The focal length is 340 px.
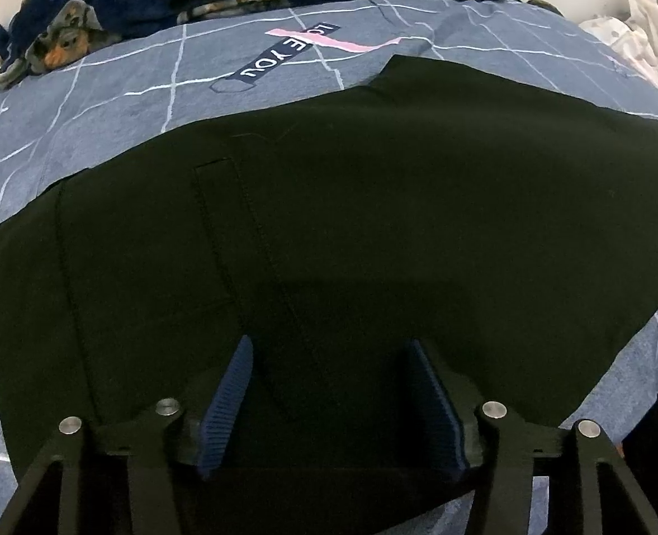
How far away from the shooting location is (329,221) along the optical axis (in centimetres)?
13.5

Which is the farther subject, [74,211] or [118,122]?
[118,122]

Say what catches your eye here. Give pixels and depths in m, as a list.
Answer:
- blue bedsheet (103,119): 0.199 m

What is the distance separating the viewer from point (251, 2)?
300 millimetres

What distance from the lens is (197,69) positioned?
0.770 ft

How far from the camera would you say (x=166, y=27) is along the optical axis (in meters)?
0.290

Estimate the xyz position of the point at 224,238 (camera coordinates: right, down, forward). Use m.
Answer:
(-0.039, -0.011, 0.126)

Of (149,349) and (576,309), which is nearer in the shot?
(149,349)

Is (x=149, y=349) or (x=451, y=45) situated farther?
(x=451, y=45)

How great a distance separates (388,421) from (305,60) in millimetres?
260

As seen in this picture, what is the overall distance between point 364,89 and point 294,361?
0.164m

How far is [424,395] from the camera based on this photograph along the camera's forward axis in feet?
0.312

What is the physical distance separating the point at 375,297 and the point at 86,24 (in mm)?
422

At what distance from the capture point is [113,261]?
0.113 metres

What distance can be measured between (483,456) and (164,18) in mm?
447

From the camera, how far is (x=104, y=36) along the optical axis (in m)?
0.269

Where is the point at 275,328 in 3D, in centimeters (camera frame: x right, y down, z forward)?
(-1.8, 2.1, 11.5)

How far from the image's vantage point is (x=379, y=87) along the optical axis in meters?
0.192
